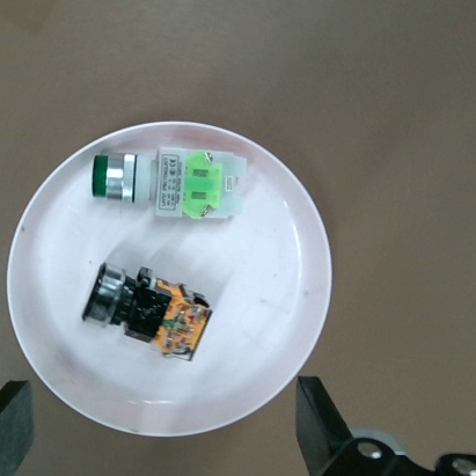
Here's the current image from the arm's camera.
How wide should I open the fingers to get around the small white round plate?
0.185 metres.
